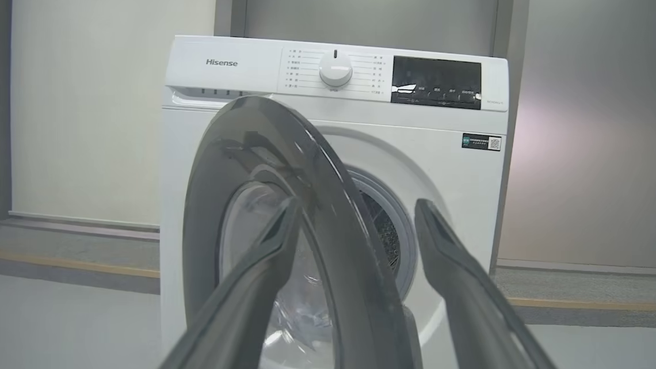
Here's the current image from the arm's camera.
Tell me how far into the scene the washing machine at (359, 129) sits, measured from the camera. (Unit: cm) 48.2
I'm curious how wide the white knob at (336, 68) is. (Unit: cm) 5.3
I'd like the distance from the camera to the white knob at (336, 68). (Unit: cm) 46.7
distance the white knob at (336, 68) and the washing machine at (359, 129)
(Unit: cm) 10.6
